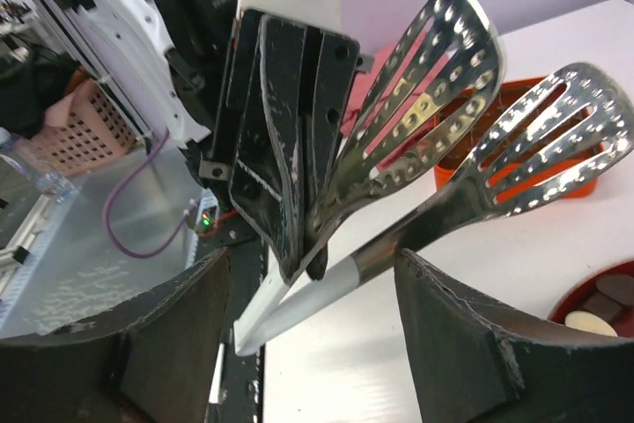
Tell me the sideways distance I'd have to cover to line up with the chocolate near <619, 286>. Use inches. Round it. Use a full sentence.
Measured left/right from the fingertips, the chocolate near <619, 286> sits 11 inches to the right.
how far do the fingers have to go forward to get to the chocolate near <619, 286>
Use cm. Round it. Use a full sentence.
Depth-wise, along the approach, the chocolate near <619, 286> lies in front of the fingers by 9 centimeters.
